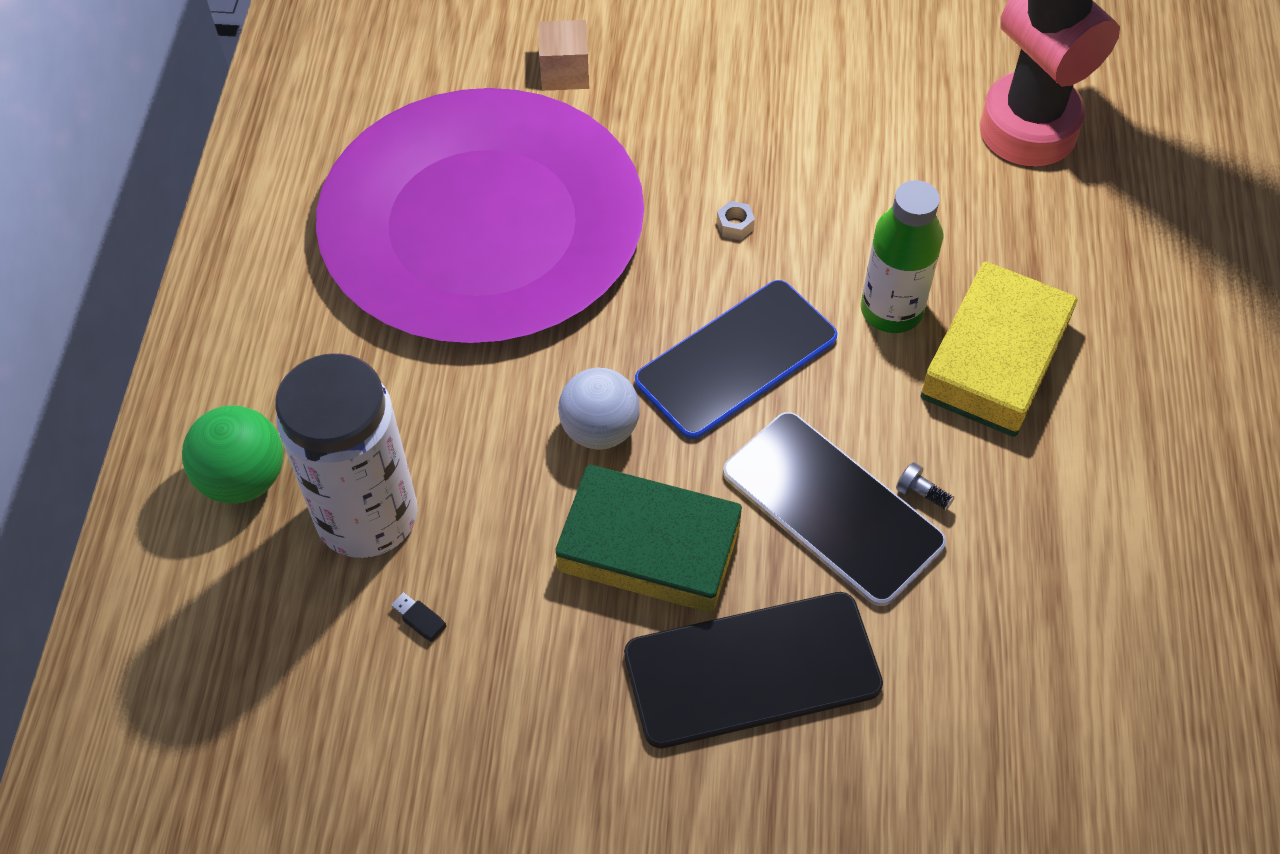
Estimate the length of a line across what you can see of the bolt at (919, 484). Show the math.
Real size ≈ 3.8 cm
Opposite edges: (902, 473), (950, 504)
Apparent size = √((950 − 902)² + (504 − 473)²) = 57 px
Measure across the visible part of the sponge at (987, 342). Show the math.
Real size ≈ 7.4 cm
Opposite edges: (950, 325), (1046, 369)
Apparent size = √((1046 − 950)² + (369 − 325)²) = 106 px
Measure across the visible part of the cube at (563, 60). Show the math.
Real size ≈ 5.4 cm
Opposite edges: (562, 21), (565, 89)
Apparent size = √((565 − 562)² + (89 − 21)²) = 68 px
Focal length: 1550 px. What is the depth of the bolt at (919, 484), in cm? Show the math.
Depth = focal length × real size ÷ apparent size = 1550 × 3.8 ÷ 57 = 103.3 cm
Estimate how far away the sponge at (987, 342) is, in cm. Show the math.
Depth = focal length × real size ÷ apparent size = 1550 × 7.4 ÷ 106 = 108.2 cm
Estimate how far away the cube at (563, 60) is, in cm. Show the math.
Depth = focal length × real size ÷ apparent size = 1550 × 5.4 ÷ 68 = 123.1 cm
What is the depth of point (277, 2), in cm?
132.8
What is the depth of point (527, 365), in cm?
112.9
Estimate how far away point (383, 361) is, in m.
1.13
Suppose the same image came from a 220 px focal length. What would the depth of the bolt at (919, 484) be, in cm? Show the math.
Depth = focal length × real size ÷ apparent size = 220 × 3.8 ÷ 57 = 14.7 cm
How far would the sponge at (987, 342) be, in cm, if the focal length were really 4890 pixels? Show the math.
Depth = focal length × real size ÷ apparent size = 4890 × 7.4 ÷ 106 = 341.4 cm
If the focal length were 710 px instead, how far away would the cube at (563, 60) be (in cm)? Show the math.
Depth = focal length × real size ÷ apparent size = 710 × 5.4 ÷ 68 = 56.4 cm
